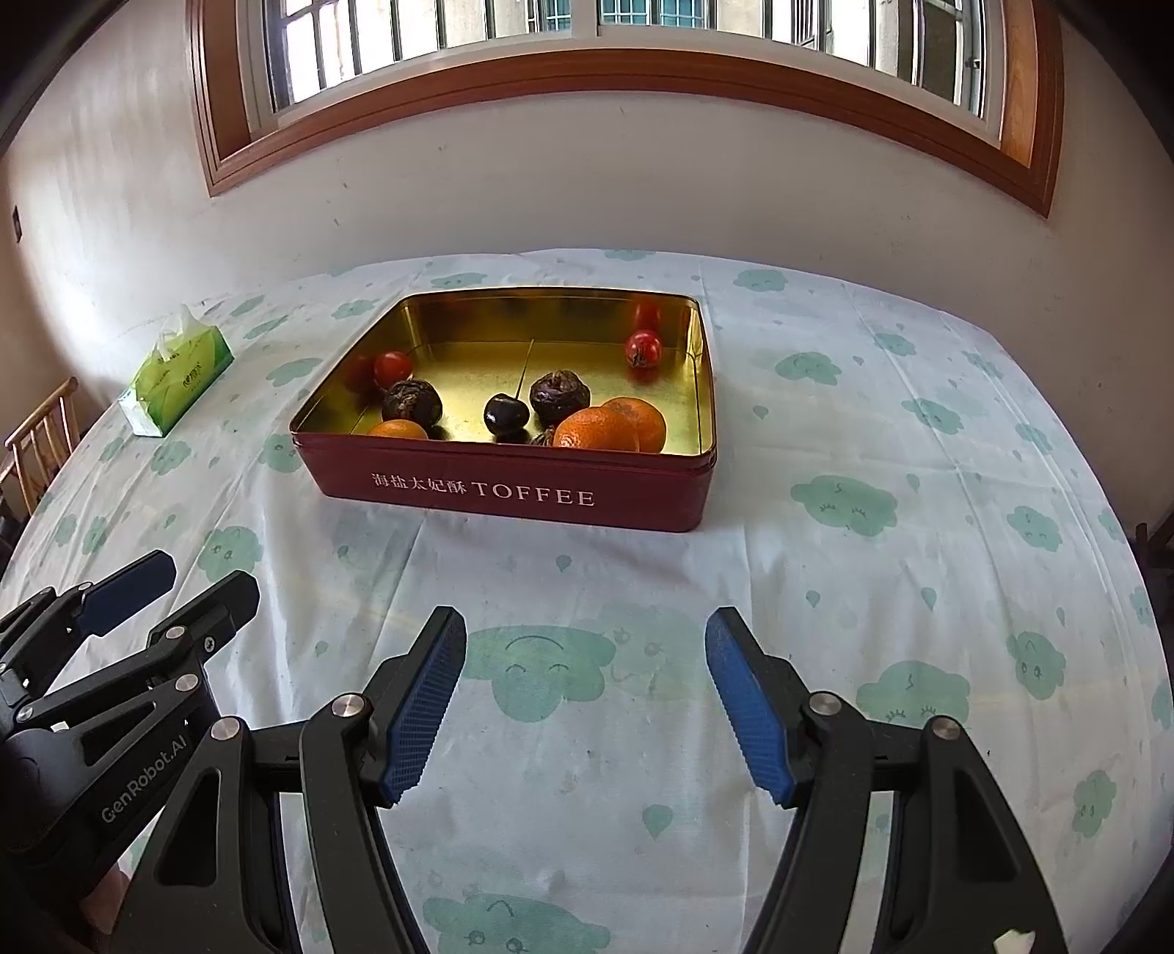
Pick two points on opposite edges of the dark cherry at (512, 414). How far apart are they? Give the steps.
Actual span ≈ 2.8 cm
Edge pixels: (483, 414), (529, 414)
Span in pixels = 529 - 483 = 46 px
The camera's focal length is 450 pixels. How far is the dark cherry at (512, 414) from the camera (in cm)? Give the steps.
Distance from the camera = focal length · actual span / span in pixels = 450 · 2.8 / 46 = 27.4 cm
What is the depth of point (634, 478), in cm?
20.1
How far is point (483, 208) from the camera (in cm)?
57.0
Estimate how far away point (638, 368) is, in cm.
32.2
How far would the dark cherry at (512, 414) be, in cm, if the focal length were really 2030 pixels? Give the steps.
Distance from the camera = focal length · actual span / span in pixels = 2030 · 2.8 / 46 = 123.6 cm
